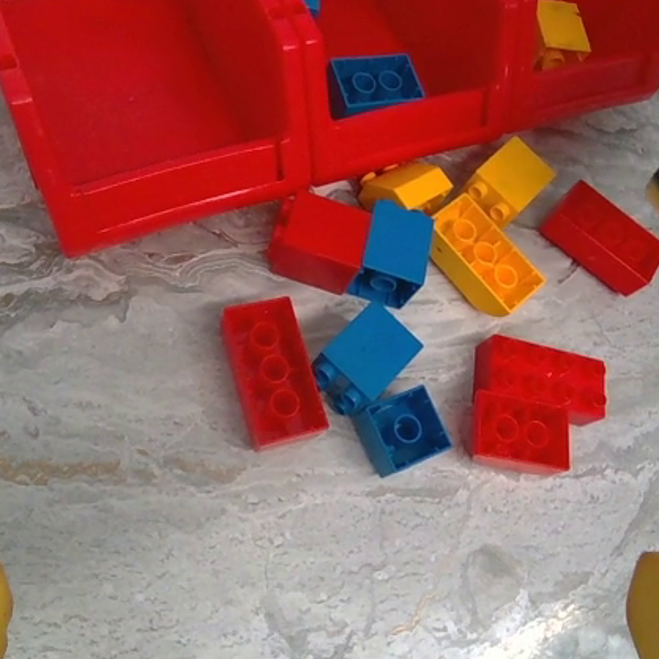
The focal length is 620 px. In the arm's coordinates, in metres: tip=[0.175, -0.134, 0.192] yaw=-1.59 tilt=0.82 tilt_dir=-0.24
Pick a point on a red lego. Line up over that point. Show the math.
Red lego: pixel (591, 230)
Going straight down, the gripper lands at: (218, 588)
Offset right in the image ~ 0.195 m
Offset up in the image ~ 0.184 m
Image right, in the arm's axes = (cos(yaw), sin(yaw)) = (cos(-1.59), sin(-1.59)) = (-0.019, -1.000)
Image up, in the arm's axes = (-sin(yaw), cos(yaw)) = (1.000, -0.019)
Move = offset right * image right + offset up * image up = 0.195 * (-0.019, -1.000) + 0.184 * (1.000, -0.019) = (0.180, -0.198) m
New position = tip + move = (0.175, -0.134) + (0.180, -0.198) = (0.355, -0.332) m
Distance to move = sqrt(0.180**2 + (-0.198)**2) = 0.268 m
Already lined up (within 0.02 m)? 0.268 >= 0.02, so no
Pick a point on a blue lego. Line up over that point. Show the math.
Blue lego: pixel (374, 349)
Going straight down, the gripper lands at: (218, 588)
Offset right in the image ~ 0.062 m
Offset up in the image ~ 0.100 m
Image right, in the arm's axes = (cos(yaw), sin(yaw)) = (cos(-1.59), sin(-1.59)) = (-0.019, -1.000)
Image up, in the arm's axes = (-sin(yaw), cos(yaw)) = (1.000, -0.019)
Move = offset right * image right + offset up * image up = 0.062 * (-0.019, -1.000) + 0.100 * (1.000, -0.019) = (0.099, -0.064) m
New position = tip + move = (0.175, -0.134) + (0.099, -0.064) = (0.274, -0.198) m
Distance to move = sqrt(0.099**2 + (-0.064)**2) = 0.118 m
Already lined up (within 0.02 m)? 0.118 >= 0.02, so no
